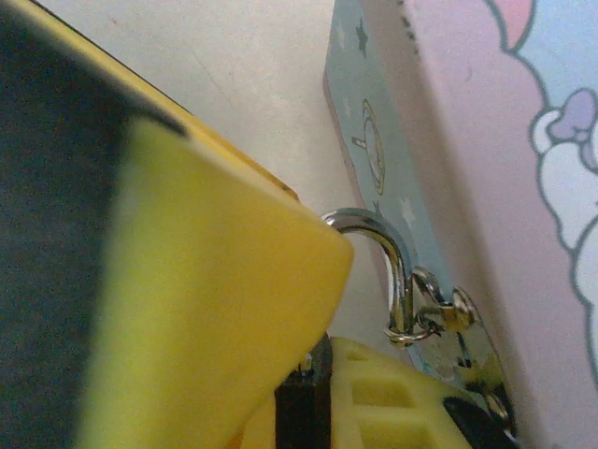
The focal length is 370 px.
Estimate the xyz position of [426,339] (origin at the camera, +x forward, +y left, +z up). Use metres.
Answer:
(0.080, -0.029, -0.026)

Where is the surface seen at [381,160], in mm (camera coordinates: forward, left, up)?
(82, -19, 14)

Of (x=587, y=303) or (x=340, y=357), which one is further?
(x=340, y=357)

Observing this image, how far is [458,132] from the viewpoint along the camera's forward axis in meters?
0.049

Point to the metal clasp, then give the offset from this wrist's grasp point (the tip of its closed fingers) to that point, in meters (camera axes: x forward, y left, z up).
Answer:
(448,323), offset (-0.029, -0.026, 0.016)

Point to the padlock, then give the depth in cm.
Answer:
(399, 275), 7.9 cm

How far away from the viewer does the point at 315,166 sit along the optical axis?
0.124 metres

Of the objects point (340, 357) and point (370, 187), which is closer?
point (340, 357)

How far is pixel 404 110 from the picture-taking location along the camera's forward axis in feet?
0.199

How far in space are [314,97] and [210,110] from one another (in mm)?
36

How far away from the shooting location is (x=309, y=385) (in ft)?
0.221

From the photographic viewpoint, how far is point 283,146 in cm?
12.5

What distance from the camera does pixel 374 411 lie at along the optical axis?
0.060 m

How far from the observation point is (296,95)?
0.126m

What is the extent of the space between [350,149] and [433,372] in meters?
0.065

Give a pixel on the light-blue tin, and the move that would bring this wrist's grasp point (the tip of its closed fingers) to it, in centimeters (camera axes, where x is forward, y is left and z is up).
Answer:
(374,140), offset (-1.0, -1.6, 5.3)

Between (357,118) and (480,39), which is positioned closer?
(480,39)

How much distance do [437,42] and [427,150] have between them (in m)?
0.015

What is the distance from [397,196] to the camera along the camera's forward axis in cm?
7.8

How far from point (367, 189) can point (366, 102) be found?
0.029 meters
